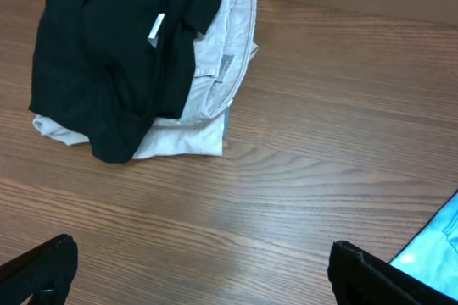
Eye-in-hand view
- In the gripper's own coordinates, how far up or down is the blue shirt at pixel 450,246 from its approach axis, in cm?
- Down 18.6 centimetres
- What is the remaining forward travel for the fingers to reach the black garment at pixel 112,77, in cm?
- About 22.2 centimetres
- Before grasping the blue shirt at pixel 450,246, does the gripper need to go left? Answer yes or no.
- No
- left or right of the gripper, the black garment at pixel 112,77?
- Left
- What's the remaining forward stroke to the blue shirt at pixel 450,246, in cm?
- About 18.8 centimetres
